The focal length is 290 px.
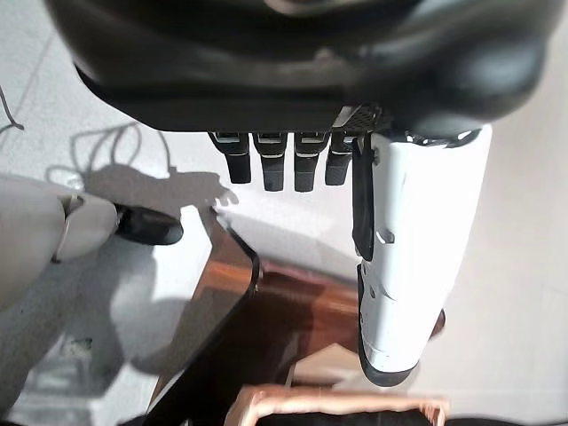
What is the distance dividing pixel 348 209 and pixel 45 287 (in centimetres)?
61.3

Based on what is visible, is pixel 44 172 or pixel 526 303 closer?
pixel 44 172

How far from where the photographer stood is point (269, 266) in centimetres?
24.4

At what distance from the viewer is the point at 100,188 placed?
505 millimetres

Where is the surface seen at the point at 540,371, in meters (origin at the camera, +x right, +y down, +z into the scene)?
(0.903, 0.591, 1.059)

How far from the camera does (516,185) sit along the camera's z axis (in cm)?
104.2

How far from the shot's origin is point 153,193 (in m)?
0.54

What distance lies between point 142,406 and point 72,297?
0.748 feet

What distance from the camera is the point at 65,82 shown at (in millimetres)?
488

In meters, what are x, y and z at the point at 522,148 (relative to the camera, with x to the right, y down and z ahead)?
(0.842, -0.228, 1.066)

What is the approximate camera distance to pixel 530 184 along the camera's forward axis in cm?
107.8

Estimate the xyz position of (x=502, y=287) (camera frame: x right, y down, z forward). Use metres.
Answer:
(0.707, 0.260, 0.981)

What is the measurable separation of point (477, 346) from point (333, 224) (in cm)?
65.8

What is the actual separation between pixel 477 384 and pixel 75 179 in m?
1.20

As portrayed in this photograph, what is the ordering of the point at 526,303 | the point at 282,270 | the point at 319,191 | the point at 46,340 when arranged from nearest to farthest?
the point at 282,270, the point at 46,340, the point at 319,191, the point at 526,303

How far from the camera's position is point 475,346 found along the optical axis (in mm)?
913

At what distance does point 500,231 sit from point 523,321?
341mm

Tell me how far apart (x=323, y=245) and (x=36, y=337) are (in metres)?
0.55

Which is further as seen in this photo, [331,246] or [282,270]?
[331,246]

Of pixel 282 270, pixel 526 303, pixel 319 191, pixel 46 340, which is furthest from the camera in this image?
pixel 526 303

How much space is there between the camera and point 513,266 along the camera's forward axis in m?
1.01

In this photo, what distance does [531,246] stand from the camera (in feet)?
3.49
